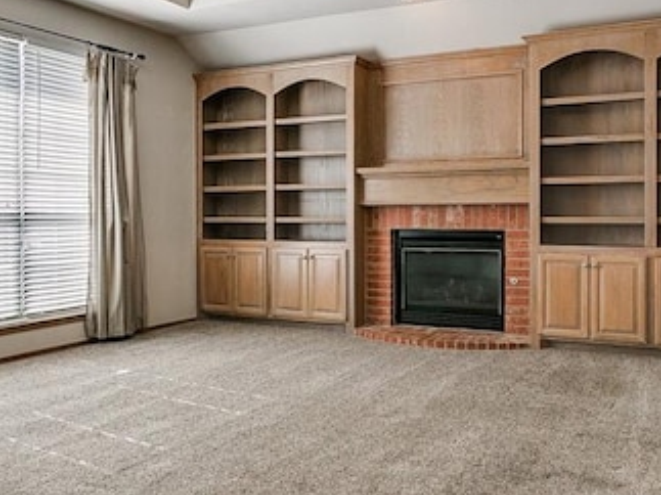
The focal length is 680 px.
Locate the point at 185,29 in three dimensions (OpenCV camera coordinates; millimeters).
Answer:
(-1335, -2032, 6351)

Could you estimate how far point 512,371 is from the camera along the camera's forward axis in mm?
4648

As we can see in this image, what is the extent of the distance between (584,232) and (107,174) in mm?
4025

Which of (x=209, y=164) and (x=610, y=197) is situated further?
(x=209, y=164)

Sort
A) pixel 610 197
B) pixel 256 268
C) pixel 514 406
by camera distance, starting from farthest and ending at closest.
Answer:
pixel 256 268
pixel 610 197
pixel 514 406

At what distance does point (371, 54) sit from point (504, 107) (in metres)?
1.36

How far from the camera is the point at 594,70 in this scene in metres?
5.36

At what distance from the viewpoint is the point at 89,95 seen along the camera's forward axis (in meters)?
5.80

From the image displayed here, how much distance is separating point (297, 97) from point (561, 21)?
2701 mm

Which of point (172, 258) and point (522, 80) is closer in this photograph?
point (522, 80)

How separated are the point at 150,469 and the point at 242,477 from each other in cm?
43

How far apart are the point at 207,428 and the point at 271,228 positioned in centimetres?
329

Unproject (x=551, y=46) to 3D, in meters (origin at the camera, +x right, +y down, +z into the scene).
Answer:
(1.75, -1.59, 5.19)

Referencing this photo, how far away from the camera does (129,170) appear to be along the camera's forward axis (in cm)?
610

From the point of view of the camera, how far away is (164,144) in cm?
668

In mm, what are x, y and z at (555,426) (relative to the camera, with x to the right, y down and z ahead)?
(1144, 900, 3440)

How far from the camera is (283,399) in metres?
4.10

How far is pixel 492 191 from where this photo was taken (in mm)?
5623

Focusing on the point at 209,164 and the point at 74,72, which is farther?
the point at 209,164

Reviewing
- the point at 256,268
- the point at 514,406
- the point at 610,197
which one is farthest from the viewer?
the point at 256,268

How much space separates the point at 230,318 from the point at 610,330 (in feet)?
12.1

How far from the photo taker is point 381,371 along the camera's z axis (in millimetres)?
4776

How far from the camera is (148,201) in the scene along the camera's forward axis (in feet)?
21.4
